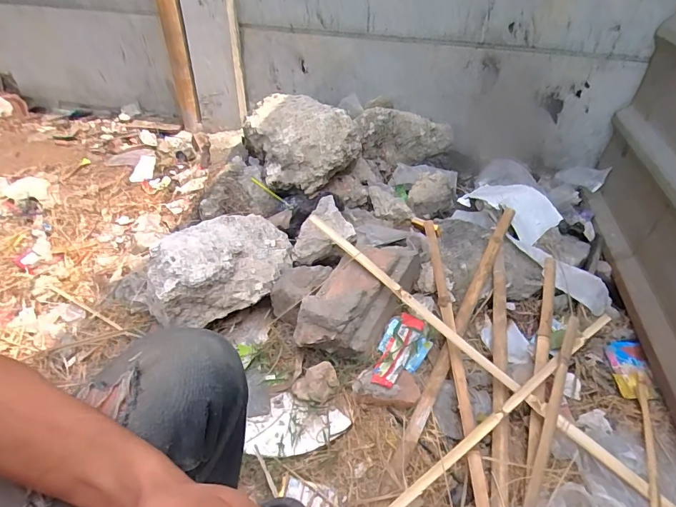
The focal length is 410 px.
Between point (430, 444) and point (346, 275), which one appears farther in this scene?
point (346, 275)

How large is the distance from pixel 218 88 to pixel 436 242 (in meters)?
0.94

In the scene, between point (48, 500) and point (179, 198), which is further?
point (179, 198)

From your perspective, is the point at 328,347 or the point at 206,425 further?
the point at 328,347

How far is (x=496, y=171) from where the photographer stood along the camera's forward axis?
4.497 ft

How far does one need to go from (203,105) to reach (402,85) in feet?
2.44

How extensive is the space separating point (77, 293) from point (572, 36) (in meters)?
1.55

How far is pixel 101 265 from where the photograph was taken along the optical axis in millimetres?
1074

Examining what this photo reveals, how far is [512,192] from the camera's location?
123.8 cm

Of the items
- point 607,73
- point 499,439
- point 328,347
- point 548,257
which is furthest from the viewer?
point 607,73

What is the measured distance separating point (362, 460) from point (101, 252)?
887mm

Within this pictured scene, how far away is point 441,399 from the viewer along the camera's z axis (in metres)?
0.85

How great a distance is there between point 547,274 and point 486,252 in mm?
164

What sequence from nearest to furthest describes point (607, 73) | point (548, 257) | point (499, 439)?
point (499, 439)
point (548, 257)
point (607, 73)

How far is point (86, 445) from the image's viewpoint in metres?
0.29

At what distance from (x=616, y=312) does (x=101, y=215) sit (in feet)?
4.84

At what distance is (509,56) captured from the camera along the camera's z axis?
1.30 meters

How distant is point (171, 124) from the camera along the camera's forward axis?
5.134 ft

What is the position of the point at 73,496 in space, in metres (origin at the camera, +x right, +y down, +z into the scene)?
(-0.190, 0.175, 0.294)

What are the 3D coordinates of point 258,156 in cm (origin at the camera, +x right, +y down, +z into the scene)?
(-25.5, -30.9, 130.4)

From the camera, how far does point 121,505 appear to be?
27.3 cm

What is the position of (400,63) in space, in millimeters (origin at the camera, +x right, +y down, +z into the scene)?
(210, -637, 1371)

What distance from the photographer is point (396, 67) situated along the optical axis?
1385 mm
